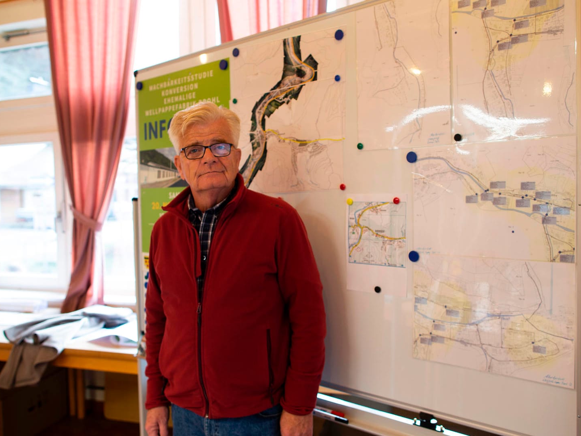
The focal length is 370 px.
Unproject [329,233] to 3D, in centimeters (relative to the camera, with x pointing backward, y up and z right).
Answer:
(-122, -5, 13)

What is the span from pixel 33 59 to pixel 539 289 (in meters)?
3.57

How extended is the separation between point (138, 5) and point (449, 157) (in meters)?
2.30

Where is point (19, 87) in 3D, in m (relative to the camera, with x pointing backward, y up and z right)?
(-2.95, 1.03, -2.14)

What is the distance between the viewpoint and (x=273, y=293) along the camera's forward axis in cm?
106

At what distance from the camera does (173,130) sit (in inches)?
44.5

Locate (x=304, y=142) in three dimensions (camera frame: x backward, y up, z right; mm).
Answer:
(-1260, 254, 48)

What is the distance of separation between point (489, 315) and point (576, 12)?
0.76m

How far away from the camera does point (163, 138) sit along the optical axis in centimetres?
161

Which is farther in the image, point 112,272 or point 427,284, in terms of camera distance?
point 112,272

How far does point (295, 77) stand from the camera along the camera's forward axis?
1.27 m

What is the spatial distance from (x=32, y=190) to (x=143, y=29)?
1547 mm

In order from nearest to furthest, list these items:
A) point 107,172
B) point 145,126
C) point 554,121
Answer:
point 554,121
point 145,126
point 107,172

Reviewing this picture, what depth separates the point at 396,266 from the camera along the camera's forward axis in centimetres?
110

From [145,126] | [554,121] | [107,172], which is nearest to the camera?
[554,121]

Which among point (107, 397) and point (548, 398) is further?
point (107, 397)

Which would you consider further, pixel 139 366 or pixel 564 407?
pixel 139 366

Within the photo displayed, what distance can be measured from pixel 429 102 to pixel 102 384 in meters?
2.87

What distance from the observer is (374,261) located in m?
1.13

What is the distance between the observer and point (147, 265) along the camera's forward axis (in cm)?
167

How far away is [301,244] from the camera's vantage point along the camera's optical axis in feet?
3.49

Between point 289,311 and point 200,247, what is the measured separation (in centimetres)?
32

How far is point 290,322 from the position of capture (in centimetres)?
108
